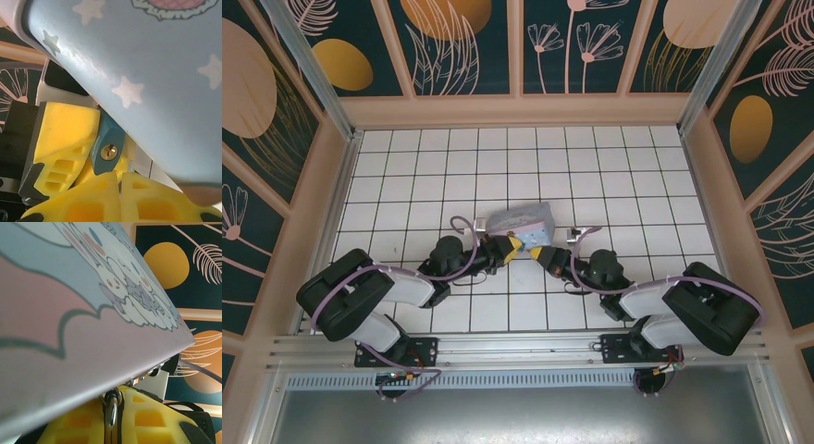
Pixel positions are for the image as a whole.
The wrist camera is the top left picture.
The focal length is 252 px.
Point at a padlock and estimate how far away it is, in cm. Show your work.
Pixel: (105, 140)
Endpoints: (96, 140), (123, 146)
Size in pixels = √((123 - 96)² + (146 - 140)²) = 28 px
True size ≈ 1.4 cm
Distance from the camera = focal length × true size / size in pixels = 252 × 1.4 / 28 = 12.6 cm
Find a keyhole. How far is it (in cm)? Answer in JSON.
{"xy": [111, 153], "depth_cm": 12.3}
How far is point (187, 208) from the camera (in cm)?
6.5
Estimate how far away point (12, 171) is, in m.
0.17
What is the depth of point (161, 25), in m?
0.06
